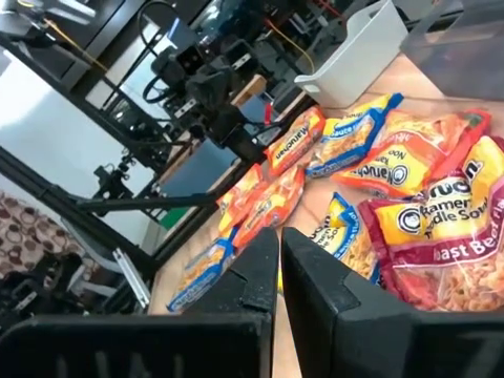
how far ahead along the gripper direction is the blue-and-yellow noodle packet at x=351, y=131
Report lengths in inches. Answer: Something like 14in.
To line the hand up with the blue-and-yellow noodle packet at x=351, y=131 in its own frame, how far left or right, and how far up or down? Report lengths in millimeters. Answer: Move the gripper 122mm right and 35mm down.
